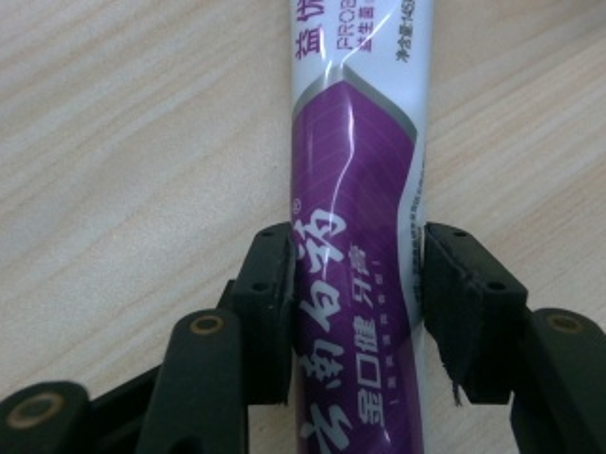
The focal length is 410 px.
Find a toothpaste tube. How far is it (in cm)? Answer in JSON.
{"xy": [358, 38], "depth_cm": 8.6}
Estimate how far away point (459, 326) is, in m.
0.07
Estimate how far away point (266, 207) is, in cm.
11.3
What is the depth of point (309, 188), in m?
0.09
